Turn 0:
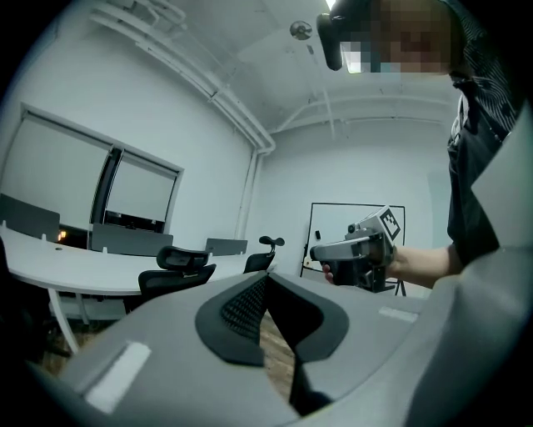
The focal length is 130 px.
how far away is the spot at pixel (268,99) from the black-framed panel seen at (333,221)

Straight line: 2.42 meters.

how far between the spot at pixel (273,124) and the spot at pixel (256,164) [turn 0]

Roughly 1.02 meters.

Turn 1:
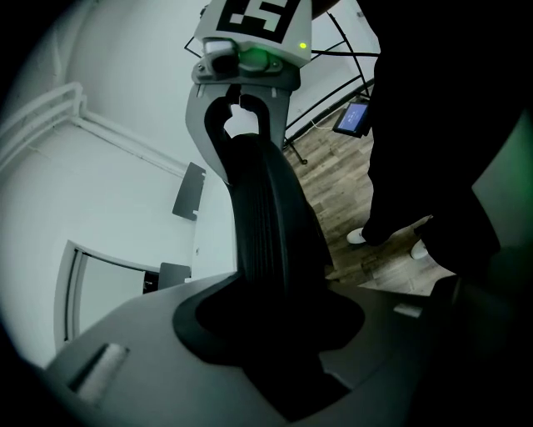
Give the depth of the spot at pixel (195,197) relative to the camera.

Somewhere near 1.25 meters.

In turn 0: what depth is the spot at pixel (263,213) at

I'd say 2.28 meters.

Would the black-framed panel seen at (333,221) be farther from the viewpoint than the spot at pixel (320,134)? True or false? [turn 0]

False

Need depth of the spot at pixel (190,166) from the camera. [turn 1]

About 1.38 meters from the camera.

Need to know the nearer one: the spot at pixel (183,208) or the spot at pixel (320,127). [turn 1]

The spot at pixel (183,208) is closer to the camera.

